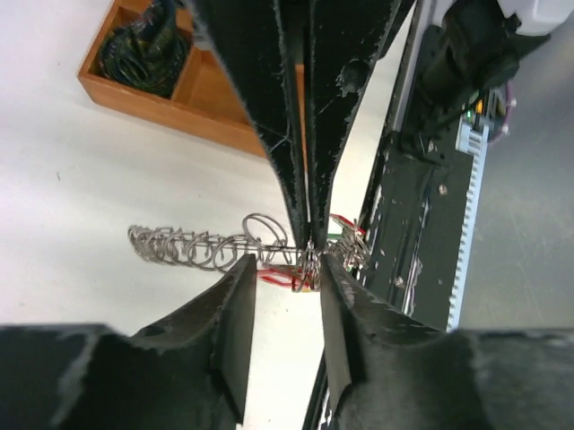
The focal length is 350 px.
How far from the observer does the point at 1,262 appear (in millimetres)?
315

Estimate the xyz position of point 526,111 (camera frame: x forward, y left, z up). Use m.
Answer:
(0.473, -0.319, 0.141)

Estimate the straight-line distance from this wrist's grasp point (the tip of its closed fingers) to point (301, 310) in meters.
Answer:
0.224

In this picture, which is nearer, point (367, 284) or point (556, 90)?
point (367, 284)

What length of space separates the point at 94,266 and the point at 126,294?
0.133 feet

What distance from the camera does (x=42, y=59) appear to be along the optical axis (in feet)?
1.197

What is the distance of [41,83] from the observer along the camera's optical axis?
359 millimetres

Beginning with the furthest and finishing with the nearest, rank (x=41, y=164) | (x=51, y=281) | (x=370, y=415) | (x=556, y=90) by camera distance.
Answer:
(x=556, y=90)
(x=41, y=164)
(x=51, y=281)
(x=370, y=415)

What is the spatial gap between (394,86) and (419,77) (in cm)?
3.3

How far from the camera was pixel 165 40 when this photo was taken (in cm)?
30.9

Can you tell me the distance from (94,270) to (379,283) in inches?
11.30

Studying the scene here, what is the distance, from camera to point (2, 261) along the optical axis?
0.316 meters

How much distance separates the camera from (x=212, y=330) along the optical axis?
0.073 metres

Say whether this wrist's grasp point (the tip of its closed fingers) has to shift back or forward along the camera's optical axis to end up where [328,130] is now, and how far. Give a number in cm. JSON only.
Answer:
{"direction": "back", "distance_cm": 4.5}

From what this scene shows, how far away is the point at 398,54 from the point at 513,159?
204 mm

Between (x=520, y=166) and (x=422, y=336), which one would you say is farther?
(x=520, y=166)

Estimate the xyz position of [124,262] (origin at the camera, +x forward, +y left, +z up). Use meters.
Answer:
(0.335, 0.162, -0.047)

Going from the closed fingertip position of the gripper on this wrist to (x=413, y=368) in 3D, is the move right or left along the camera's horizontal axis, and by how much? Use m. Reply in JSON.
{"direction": "right", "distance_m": 0.016}

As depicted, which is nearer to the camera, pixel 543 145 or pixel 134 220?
pixel 134 220

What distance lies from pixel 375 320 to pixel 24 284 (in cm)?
35.5

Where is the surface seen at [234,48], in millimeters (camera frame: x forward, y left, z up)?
(83, 14, 40)

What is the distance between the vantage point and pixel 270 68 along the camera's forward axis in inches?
3.47

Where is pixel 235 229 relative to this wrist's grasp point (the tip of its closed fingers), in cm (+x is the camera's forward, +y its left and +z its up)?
(21.4, 5.7, 0.3)

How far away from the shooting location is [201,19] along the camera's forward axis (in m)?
0.076

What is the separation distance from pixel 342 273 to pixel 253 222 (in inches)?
10.26

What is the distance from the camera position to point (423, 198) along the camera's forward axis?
1.351 ft

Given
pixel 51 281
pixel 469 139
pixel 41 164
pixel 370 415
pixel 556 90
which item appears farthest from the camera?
pixel 556 90
